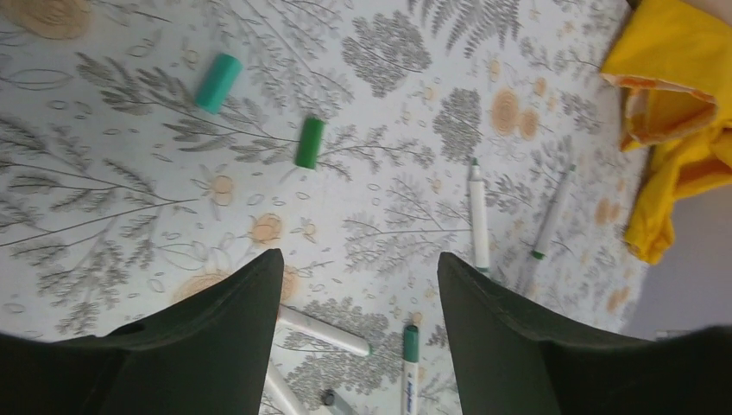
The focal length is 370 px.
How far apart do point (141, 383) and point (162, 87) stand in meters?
0.169

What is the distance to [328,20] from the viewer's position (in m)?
0.224

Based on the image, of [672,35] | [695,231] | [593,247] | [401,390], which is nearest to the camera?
[401,390]

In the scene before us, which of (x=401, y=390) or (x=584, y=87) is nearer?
(x=401, y=390)

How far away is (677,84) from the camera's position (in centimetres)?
37.5

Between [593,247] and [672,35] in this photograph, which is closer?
[672,35]

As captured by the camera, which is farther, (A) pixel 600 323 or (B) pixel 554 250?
(A) pixel 600 323

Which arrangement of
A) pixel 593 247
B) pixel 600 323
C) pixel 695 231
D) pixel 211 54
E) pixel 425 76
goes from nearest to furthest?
1. pixel 211 54
2. pixel 425 76
3. pixel 593 247
4. pixel 600 323
5. pixel 695 231

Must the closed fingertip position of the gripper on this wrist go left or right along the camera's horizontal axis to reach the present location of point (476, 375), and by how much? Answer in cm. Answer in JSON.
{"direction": "right", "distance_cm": 3.1}

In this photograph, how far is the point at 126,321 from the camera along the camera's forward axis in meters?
0.195

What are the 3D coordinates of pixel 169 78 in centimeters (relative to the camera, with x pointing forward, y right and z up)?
(18.4, -9.9, 6.6)

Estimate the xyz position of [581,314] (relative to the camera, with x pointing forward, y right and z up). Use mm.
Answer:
(526, 305, -146)

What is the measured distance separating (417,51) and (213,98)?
0.150m

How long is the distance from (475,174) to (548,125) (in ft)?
0.403

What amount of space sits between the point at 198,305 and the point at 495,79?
1.013 ft

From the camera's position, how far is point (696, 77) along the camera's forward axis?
37.7 cm

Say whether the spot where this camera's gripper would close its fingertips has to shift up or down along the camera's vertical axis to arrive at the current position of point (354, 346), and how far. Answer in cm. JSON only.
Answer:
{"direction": "down", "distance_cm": 8.2}

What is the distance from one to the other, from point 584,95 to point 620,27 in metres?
0.099

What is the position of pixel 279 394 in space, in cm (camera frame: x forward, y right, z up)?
(25.1, -6.1, -12.4)

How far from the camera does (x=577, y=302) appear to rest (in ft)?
1.673

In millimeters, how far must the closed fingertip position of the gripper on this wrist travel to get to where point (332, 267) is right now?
119

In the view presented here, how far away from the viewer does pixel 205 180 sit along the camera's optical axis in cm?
20.4

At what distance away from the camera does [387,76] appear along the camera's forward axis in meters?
0.257

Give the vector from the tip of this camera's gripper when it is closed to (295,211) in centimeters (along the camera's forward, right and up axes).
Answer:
(8.9, -4.4, 1.9)

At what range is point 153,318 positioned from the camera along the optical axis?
81mm

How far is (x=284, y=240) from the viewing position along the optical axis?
238 millimetres

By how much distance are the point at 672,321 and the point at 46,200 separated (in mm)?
863
